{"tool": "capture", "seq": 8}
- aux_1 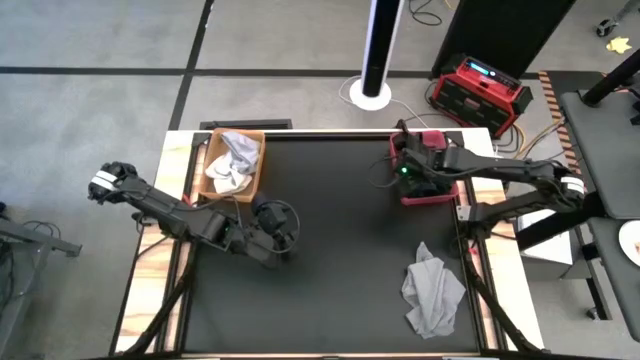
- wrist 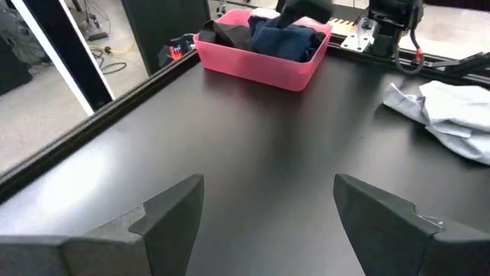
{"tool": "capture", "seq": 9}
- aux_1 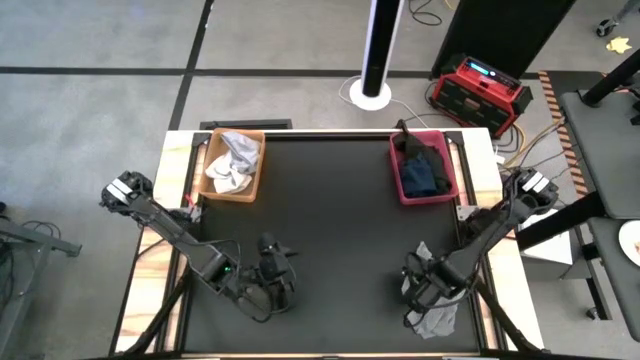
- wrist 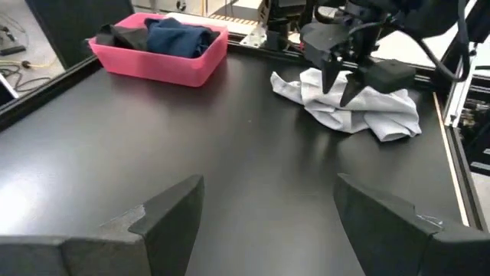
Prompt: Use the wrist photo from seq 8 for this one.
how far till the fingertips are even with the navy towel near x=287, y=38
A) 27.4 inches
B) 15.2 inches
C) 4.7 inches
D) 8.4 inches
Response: B

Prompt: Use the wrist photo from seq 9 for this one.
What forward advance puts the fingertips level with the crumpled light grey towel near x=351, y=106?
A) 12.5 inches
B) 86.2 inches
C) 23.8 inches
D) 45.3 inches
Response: A

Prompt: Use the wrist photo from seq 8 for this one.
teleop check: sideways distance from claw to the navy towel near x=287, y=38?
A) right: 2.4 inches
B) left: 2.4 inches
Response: A

